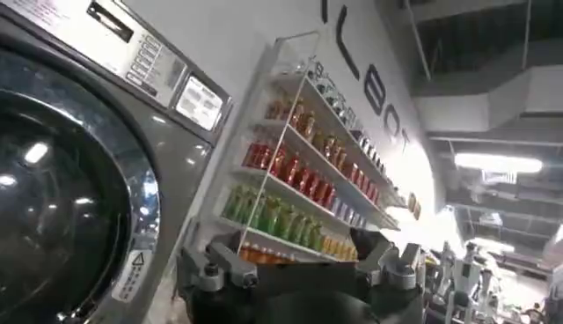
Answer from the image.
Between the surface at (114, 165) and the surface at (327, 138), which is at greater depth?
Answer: the surface at (327, 138)
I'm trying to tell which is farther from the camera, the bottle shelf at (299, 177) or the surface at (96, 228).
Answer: the bottle shelf at (299, 177)
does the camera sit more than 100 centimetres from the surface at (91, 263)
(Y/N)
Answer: N
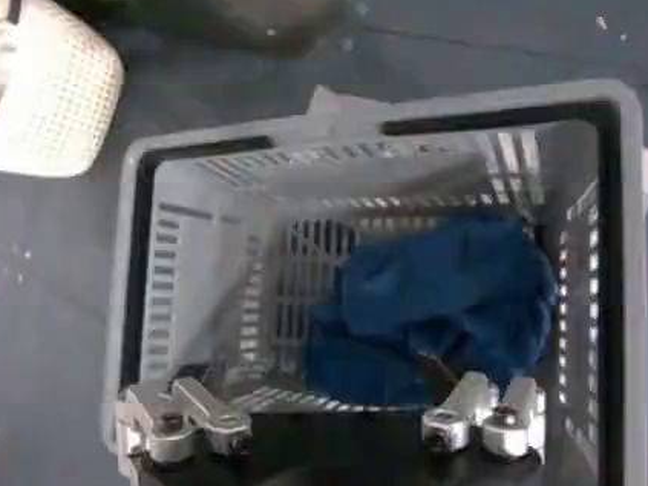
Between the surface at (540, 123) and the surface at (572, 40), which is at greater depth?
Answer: the surface at (572, 40)
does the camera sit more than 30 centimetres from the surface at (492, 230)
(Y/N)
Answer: Y
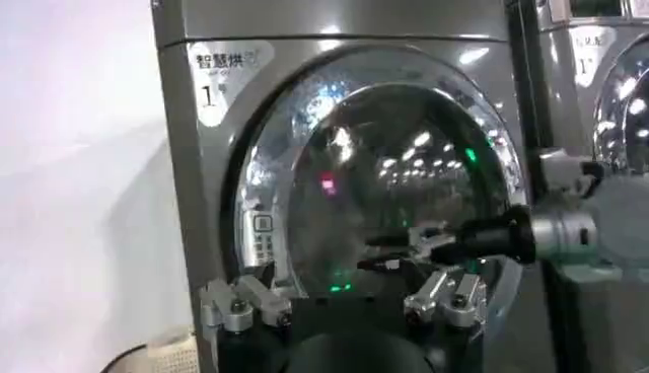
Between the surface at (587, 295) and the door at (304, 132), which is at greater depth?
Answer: the surface at (587, 295)
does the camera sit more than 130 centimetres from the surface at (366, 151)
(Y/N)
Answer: N
